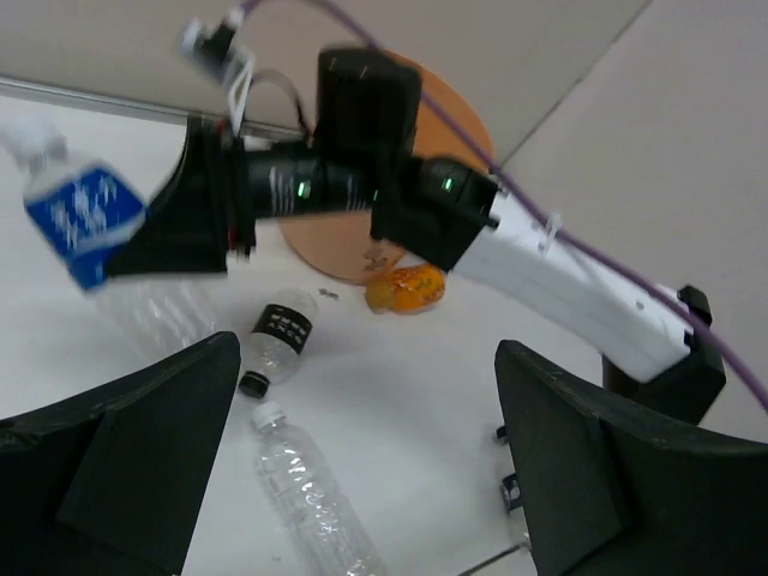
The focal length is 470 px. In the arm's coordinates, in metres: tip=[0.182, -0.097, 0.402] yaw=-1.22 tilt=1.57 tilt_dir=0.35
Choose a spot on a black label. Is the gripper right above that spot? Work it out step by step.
Black label: at (281, 323)
Where the gripper would land: (164, 553)
Gap right in the image ~ 0.052 m
Gap up in the image ~ 0.228 m
Image right, in the arm's axes = (cos(yaw), sin(yaw)) = (cos(-1.22), sin(-1.22)) = (0.344, -0.939)
Image up, in the arm's axes = (-sin(yaw), cos(yaw)) = (0.939, 0.344)
Move = gap right * image right + gap up * image up = 0.052 * (0.344, -0.939) + 0.228 * (0.939, 0.344) = (0.232, 0.030) m
Target = tip + move = (0.182, -0.097) + (0.232, 0.030) = (0.414, -0.067) m
Length of the move = sqrt(0.232**2 + 0.030**2) = 0.234 m
Lined up (within 0.02 m)? 0.234 >= 0.02, so no
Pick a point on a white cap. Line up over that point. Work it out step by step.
White cap: at (268, 413)
Where the gripper would land: (164, 553)
Gap right in the image ~ 0.059 m
Gap up in the image ~ 0.131 m
Image right, in the arm's axes = (cos(yaw), sin(yaw)) = (cos(-1.22), sin(-1.22)) = (0.344, -0.939)
Image up, in the arm's axes = (-sin(yaw), cos(yaw)) = (0.939, 0.344)
Move = gap right * image right + gap up * image up = 0.059 * (0.344, -0.939) + 0.131 * (0.939, 0.344) = (0.143, -0.010) m
Target = tip + move = (0.182, -0.097) + (0.143, -0.010) = (0.325, -0.107) m
Length of the move = sqrt(0.143**2 + (-0.010)**2) = 0.143 m
Lined up before moving (within 0.02 m)? 0.143 >= 0.02, so no
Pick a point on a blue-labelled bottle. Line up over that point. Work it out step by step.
Blue-labelled bottle: at (81, 204)
Where the gripper would land: (164, 553)
Gap right in the image ~ -0.135 m
Gap up in the image ~ 0.156 m
Image right, in the arm's axes = (cos(yaw), sin(yaw)) = (cos(-1.22), sin(-1.22)) = (0.344, -0.939)
Image up, in the arm's axes = (-sin(yaw), cos(yaw)) = (0.939, 0.344)
Move = gap right * image right + gap up * image up = -0.135 * (0.344, -0.939) + 0.156 * (0.939, 0.344) = (0.100, 0.180) m
Target = tip + move = (0.182, -0.097) + (0.100, 0.180) = (0.282, 0.083) m
Length of the move = sqrt(0.100**2 + 0.180**2) = 0.206 m
Lined up before moving (within 0.02 m)? 0.206 >= 0.02, so no
